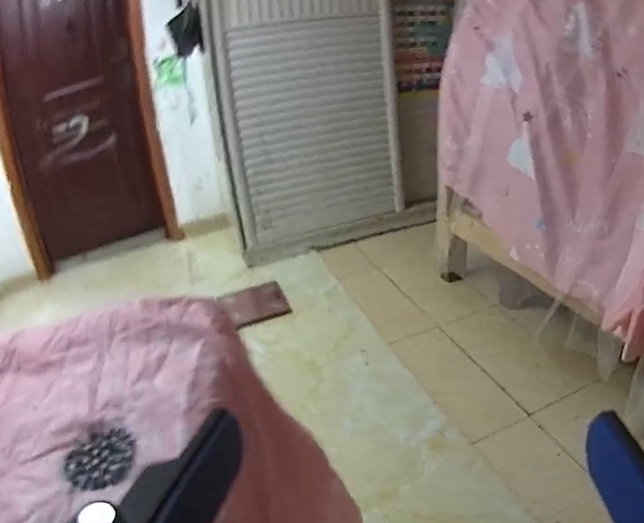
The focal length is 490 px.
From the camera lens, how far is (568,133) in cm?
112.1

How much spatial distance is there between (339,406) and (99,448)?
44.26 inches

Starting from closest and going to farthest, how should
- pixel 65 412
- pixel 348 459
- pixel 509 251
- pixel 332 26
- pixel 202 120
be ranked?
pixel 65 412, pixel 348 459, pixel 509 251, pixel 332 26, pixel 202 120

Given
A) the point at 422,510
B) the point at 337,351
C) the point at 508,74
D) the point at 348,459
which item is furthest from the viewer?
the point at 337,351

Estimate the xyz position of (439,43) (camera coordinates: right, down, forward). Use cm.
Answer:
(51.2, -103.2, 208.0)

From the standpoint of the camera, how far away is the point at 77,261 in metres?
2.56

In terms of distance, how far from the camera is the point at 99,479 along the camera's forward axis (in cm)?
22.2

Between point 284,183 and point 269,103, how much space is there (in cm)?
35.6

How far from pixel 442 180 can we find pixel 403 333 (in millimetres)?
550

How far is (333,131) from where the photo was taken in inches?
81.31

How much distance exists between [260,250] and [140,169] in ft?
3.08

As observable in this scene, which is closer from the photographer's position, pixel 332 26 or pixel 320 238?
pixel 332 26

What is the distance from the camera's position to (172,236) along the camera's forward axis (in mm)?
2625

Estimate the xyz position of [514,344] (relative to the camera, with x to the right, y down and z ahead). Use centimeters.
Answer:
(59.8, 25.7, 142.1)

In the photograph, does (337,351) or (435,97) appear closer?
(337,351)

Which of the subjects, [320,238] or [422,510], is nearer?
[422,510]

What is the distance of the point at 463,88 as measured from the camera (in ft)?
4.84

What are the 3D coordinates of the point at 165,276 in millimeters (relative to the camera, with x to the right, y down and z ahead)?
(-747, 64, 2231)

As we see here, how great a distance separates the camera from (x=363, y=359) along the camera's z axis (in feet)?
4.85

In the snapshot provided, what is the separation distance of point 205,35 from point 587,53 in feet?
4.55

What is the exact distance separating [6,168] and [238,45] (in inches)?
57.10

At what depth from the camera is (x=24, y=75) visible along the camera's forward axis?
2.12m

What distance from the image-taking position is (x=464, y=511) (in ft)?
3.05
